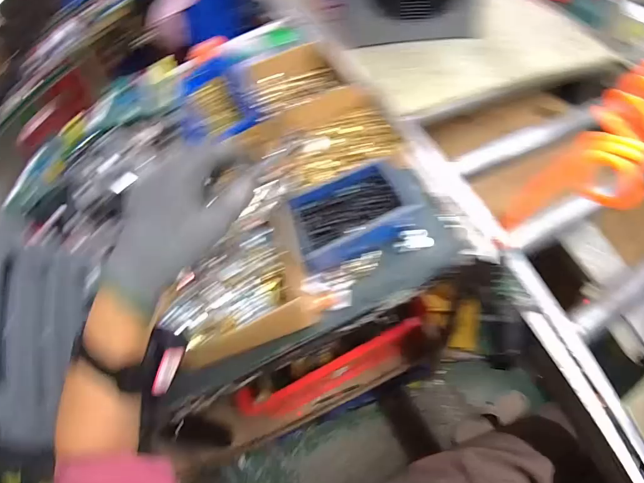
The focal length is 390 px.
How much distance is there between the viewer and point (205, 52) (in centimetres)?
73.0

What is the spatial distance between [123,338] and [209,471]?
3.392 ft

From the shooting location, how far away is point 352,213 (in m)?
0.455

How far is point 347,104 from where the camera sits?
55.5cm

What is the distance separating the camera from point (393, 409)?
1.054 meters

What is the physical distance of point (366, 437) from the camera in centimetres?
101.2

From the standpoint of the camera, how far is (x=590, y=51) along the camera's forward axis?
67.4 cm

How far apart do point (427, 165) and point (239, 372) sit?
0.379m

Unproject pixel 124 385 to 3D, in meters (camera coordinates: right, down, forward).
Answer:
(-0.157, 0.102, 0.253)

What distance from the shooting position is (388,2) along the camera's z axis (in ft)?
2.071

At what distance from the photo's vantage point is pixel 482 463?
421 mm

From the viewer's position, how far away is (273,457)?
40.68 inches

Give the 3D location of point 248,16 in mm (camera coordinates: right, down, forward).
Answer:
(-226, -600, 896)

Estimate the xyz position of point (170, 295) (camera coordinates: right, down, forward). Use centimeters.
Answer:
(-19.4, 6.3, 45.8)
